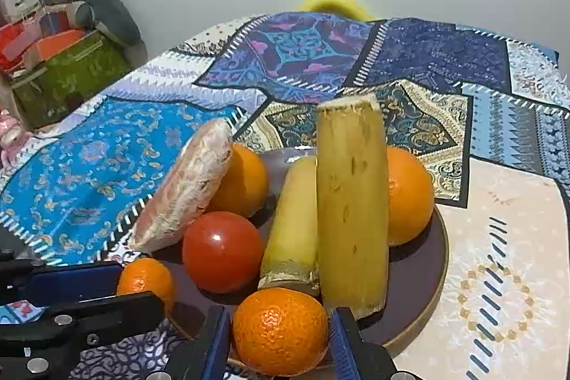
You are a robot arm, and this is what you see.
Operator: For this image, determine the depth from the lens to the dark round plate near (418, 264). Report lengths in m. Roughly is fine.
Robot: 0.19 metres
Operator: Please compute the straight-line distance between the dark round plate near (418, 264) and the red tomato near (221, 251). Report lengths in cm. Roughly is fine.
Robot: 12 centimetres
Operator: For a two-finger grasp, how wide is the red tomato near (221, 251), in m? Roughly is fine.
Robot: 0.05 metres
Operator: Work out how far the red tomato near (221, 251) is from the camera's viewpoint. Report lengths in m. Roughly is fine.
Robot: 0.18 metres
